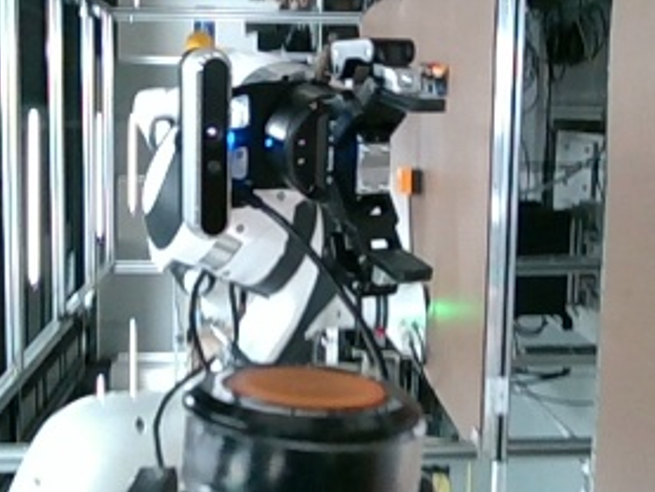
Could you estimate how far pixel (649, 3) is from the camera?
45.9 inches from the camera.

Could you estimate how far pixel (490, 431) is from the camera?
78.9 inches from the camera.

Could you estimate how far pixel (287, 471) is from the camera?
5.0 inches from the camera.

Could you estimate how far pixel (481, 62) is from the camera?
80.1 inches from the camera.

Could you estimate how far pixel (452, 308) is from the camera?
91.0 inches from the camera.

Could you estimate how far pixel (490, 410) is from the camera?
78.5 inches from the camera.

